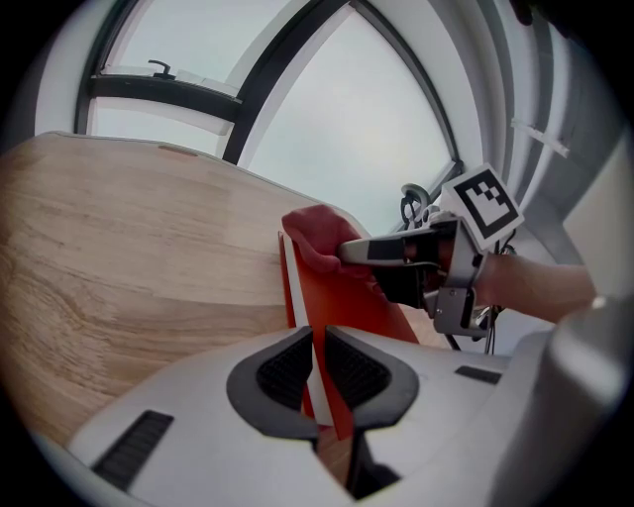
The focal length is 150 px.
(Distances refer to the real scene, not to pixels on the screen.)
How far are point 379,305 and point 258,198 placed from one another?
0.982ft

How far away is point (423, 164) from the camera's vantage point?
104.2 cm

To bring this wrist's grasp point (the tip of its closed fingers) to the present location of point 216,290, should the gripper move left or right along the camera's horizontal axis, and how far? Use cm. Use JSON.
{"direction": "left", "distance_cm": 9.9}

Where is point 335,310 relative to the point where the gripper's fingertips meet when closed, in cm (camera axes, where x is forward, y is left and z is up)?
(2.4, -1.0, -0.1)

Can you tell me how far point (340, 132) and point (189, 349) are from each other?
1039 mm

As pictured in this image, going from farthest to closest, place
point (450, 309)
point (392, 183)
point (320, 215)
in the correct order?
point (392, 183) > point (320, 215) > point (450, 309)

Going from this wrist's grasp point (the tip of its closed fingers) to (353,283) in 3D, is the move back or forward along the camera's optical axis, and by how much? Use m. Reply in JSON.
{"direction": "forward", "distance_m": 0.071}

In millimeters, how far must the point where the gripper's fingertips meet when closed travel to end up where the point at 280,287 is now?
74

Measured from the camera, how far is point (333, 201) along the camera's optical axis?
41.74 inches

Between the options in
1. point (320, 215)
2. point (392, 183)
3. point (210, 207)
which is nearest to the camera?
point (320, 215)

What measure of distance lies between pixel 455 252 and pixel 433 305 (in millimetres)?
58

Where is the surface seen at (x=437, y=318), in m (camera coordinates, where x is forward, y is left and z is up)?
(0.116, -0.119, -0.065)

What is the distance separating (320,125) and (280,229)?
31.06 inches

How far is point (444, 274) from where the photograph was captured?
0.119m

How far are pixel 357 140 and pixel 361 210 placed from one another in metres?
0.555

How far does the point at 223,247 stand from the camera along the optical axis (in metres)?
0.159

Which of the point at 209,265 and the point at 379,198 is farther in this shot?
the point at 379,198

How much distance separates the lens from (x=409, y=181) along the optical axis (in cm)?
113.3

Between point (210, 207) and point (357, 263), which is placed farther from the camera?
point (210, 207)

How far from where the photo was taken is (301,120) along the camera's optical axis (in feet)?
2.076

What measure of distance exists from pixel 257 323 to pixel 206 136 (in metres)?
0.879

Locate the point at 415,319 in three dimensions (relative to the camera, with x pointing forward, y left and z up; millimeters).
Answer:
(267, -210, -141)

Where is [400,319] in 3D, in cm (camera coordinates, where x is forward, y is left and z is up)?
(17.9, -11.5, -9.1)

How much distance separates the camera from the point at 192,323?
89mm

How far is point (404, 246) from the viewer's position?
128 mm

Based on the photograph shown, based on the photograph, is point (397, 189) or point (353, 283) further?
point (397, 189)

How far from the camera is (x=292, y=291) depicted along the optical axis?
0.505ft
